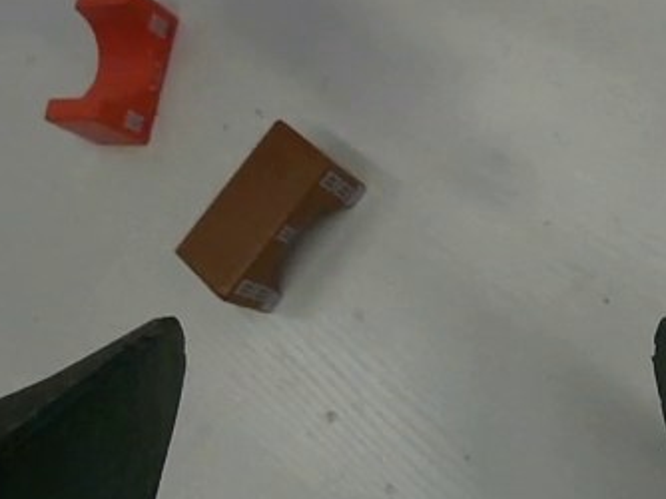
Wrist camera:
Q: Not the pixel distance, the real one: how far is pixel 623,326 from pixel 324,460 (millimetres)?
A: 109mm
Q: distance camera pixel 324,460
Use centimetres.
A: 26.9cm
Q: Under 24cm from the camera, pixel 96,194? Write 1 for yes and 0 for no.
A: 0
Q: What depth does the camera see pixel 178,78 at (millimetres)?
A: 340mm
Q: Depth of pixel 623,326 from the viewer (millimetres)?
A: 233mm
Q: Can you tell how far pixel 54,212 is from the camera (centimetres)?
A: 35.3cm
